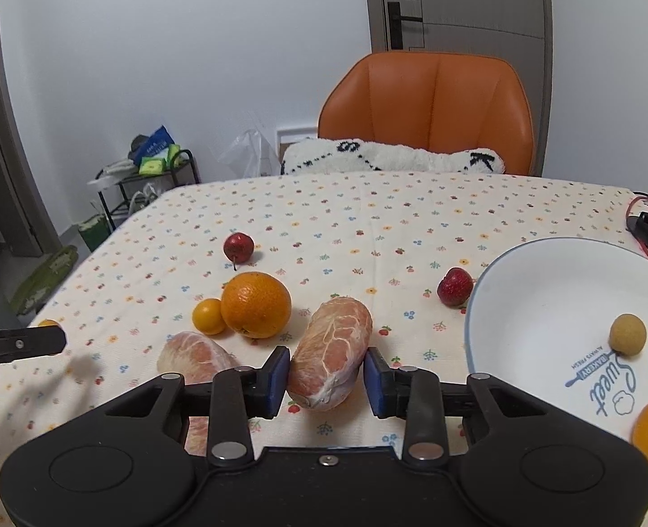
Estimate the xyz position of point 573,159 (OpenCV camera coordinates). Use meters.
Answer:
(1.095, -0.469, 1.127)

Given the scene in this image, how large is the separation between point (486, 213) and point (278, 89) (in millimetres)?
1472

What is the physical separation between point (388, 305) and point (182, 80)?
70.59 inches

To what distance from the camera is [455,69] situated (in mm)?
602

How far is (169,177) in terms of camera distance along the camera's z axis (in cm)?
161.5

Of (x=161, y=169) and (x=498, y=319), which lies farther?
(x=161, y=169)

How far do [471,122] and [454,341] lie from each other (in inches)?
22.91

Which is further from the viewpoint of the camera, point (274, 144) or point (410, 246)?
point (274, 144)

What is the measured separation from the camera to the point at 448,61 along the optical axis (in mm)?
618

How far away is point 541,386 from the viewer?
5.69 inches

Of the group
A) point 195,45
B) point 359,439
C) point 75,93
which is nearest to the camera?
point 359,439

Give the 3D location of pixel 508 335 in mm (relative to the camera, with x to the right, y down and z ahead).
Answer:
(104, 40, 166)

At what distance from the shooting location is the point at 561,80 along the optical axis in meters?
1.081

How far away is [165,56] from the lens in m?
1.399

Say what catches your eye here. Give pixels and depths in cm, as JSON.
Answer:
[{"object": "white bowl", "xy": [539, 301], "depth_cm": 18.3}, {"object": "peeled pomelo segment", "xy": [329, 352], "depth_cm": 12.9}]

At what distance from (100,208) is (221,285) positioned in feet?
6.683

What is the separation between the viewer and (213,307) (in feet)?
0.683

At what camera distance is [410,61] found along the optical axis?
65.4 centimetres
